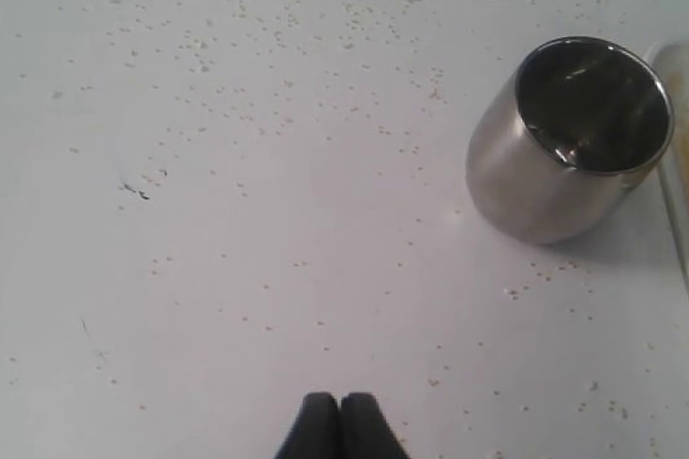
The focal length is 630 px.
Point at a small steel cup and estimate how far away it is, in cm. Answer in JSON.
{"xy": [578, 127], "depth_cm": 29.6}
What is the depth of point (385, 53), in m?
0.347
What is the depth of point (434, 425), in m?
0.273
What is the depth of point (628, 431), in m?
0.280
